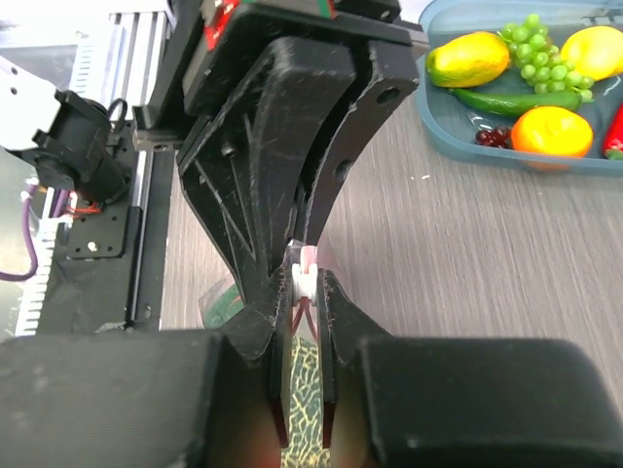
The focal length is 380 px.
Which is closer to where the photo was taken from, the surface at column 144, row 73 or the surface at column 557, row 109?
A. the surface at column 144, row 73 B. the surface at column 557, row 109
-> B.
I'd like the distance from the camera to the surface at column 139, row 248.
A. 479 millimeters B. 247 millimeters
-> A.
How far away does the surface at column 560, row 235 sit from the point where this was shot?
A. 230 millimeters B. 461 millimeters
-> B.
